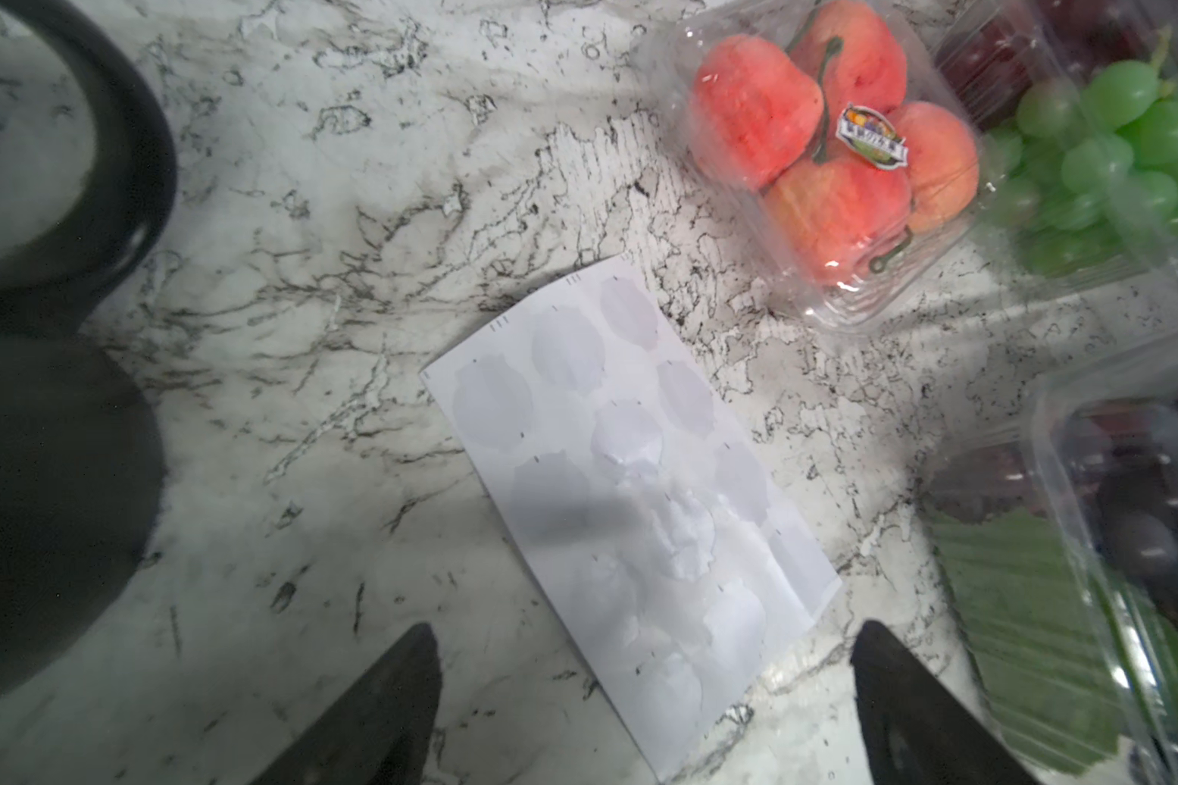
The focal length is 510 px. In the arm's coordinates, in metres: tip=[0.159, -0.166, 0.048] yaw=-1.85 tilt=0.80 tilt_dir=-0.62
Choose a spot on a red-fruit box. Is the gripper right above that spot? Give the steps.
Red-fruit box: at (804, 96)
Spot straight below the gripper: (587, 609)
Error right in the image ~ 0.051 m
Error up in the image ~ 0.131 m
Image right, in the arm's axes = (cos(yaw), sin(yaw)) = (cos(-1.85), sin(-1.85)) = (-0.276, -0.961)
Image up, in the arm's axes = (-sin(yaw), cos(yaw)) = (0.961, -0.276)
Move = error right * image right + error up * image up = 0.051 * (-0.276, -0.961) + 0.131 * (0.961, -0.276) = (0.112, -0.085) m
Goal = tip + move = (0.159, -0.166) + (0.112, -0.085) = (0.271, -0.251) m
Length of the move = sqrt(0.112**2 + (-0.085)**2) = 0.141 m
Lined up (within 0.02 m)? 0.141 >= 0.02, so no
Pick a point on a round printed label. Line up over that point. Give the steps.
Round printed label: at (864, 128)
Spot straight below the gripper: (587, 609)
Error right in the image ~ 0.070 m
Error up in the image ~ 0.124 m
Image right, in the arm's axes = (cos(yaw), sin(yaw)) = (cos(-1.85), sin(-1.85)) = (-0.276, -0.961)
Image up, in the arm's axes = (-sin(yaw), cos(yaw)) = (0.961, -0.276)
Move = error right * image right + error up * image up = 0.070 * (-0.276, -0.961) + 0.124 * (0.961, -0.276) = (0.100, -0.101) m
Goal = tip + move = (0.159, -0.166) + (0.100, -0.101) = (0.259, -0.267) m
Length of the move = sqrt(0.100**2 + (-0.101)**2) = 0.142 m
Lined up before the move (within 0.02 m)? 0.142 >= 0.02, so no
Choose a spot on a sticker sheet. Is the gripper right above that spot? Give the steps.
Sticker sheet: at (682, 570)
Spot straight below the gripper: (587, 609)
Error right in the image ~ 0.027 m
Error up in the image ~ 0.008 m
Image right, in the arm's axes = (cos(yaw), sin(yaw)) = (cos(-1.85), sin(-1.85)) = (-0.276, -0.961)
Image up, in the arm's axes = (-sin(yaw), cos(yaw)) = (0.961, -0.276)
Move = error right * image right + error up * image up = 0.027 * (-0.276, -0.961) + 0.008 * (0.961, -0.276) = (0.000, -0.028) m
Goal = tip + move = (0.159, -0.166) + (0.000, -0.028) = (0.159, -0.194) m
Length of the move = sqrt(0.000**2 + (-0.028)**2) = 0.028 m
Lined up (within 0.02 m)? 0.028 >= 0.02, so no
